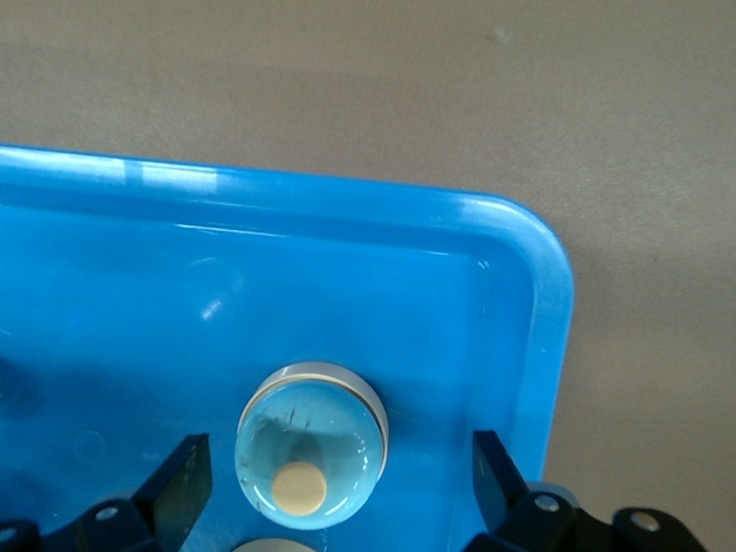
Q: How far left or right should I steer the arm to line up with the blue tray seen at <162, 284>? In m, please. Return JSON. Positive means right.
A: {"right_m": -0.078}
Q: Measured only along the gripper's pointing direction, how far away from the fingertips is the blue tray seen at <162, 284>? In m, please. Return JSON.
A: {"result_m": 0.034}
